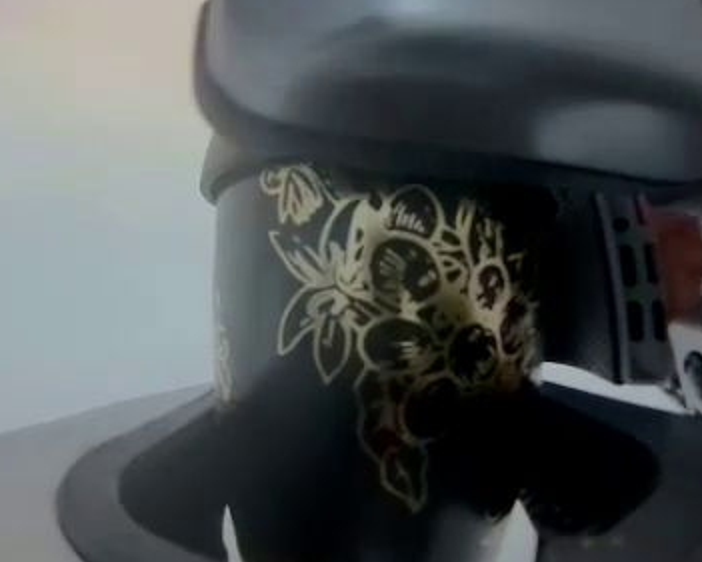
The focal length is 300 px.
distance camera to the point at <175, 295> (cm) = 68
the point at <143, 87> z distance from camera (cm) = 53
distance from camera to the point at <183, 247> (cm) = 68
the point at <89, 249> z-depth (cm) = 52
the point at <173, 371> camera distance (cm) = 69
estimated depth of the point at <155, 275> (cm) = 64
